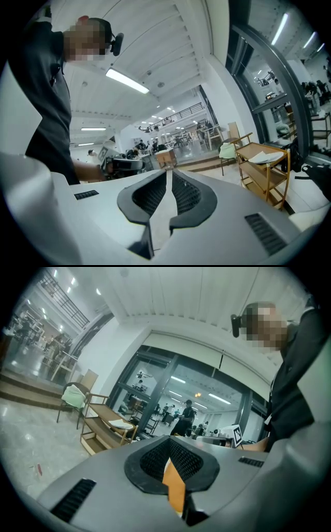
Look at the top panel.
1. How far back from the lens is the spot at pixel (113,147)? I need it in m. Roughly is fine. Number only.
4.2
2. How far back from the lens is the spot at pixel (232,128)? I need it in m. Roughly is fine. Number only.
1.6
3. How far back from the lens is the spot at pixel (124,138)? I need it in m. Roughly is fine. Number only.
4.0
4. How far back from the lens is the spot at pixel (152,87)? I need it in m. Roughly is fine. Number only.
2.3
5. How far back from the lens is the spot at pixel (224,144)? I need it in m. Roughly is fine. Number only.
1.5
